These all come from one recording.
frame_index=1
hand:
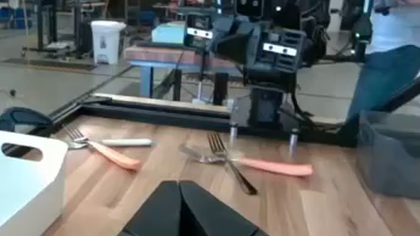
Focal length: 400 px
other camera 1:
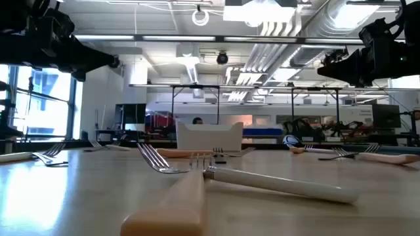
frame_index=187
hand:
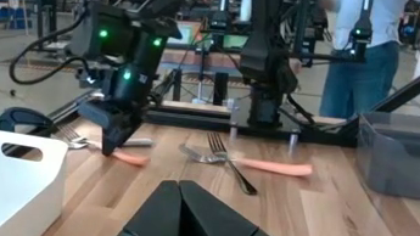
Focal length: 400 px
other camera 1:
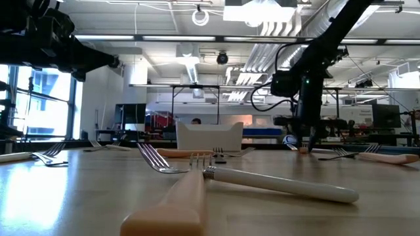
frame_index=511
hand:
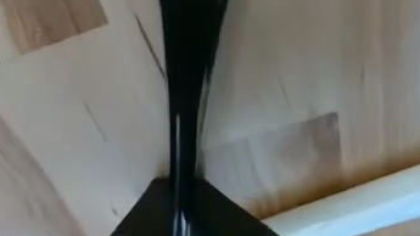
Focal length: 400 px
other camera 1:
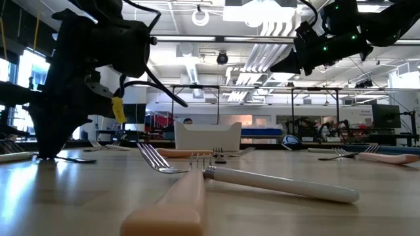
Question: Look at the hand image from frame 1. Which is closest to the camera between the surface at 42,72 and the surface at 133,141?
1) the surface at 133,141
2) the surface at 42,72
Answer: 1

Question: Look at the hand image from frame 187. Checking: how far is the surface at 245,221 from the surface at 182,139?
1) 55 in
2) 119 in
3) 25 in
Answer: 3

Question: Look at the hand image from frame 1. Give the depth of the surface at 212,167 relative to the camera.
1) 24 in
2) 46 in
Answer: 1

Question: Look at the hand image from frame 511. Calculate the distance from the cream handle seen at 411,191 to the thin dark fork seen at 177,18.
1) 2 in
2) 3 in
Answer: 2

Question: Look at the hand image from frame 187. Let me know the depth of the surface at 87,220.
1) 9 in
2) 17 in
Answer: 2

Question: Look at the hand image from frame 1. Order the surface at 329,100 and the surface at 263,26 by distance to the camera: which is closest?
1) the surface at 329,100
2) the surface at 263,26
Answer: 2

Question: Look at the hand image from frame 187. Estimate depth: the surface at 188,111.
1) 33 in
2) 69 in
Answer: 1

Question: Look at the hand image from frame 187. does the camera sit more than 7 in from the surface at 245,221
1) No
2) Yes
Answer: 1

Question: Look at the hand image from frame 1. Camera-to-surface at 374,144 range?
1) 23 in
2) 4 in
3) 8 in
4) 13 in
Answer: 1

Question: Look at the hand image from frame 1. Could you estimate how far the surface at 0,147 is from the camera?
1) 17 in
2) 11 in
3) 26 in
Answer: 1

